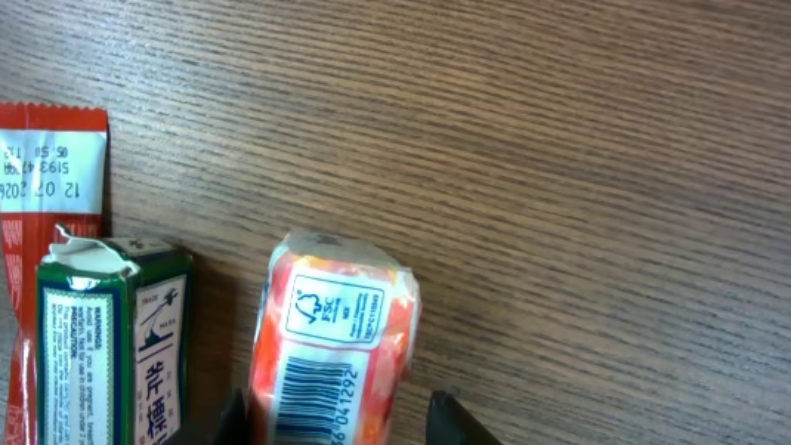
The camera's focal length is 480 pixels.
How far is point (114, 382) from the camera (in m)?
0.115
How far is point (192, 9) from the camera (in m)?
0.142
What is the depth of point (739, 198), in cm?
12.6
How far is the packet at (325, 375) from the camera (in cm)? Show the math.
Actual size ≈ 2.5 cm
Opposite edges: (252, 362), (395, 389)
Size in the image = sqrt((395 - 252)^2 + (389 - 362)^2) = 146 px
Depth = focal length * actual size / size in the image = 480 * 2.5 / 146 = 8.2 cm
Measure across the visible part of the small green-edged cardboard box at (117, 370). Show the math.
Actual size ≈ 3.8 cm
Opposite edges: (39, 370), (184, 370)
Size in the image = 184 - 39 = 145 px
